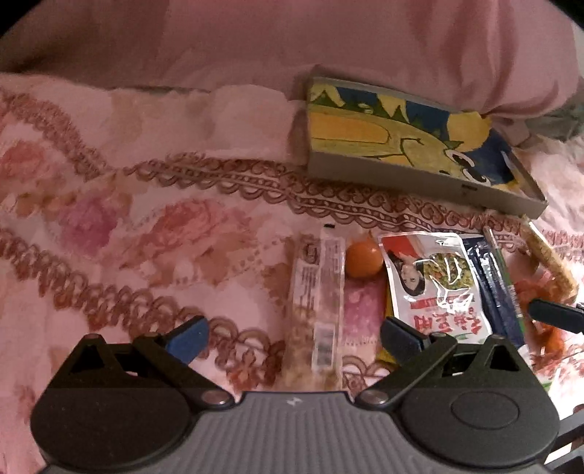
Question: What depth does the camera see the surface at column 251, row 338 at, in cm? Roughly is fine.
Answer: Around 19 cm.

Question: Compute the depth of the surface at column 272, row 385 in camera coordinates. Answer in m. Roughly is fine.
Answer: Estimated at 0.17 m.

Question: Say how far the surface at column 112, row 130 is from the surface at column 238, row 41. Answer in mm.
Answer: ~313 mm

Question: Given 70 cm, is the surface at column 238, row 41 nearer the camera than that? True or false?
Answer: True.

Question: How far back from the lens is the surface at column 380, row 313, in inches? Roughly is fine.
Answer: The depth is 8 in.

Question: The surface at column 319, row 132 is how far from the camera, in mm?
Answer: About 326 mm.

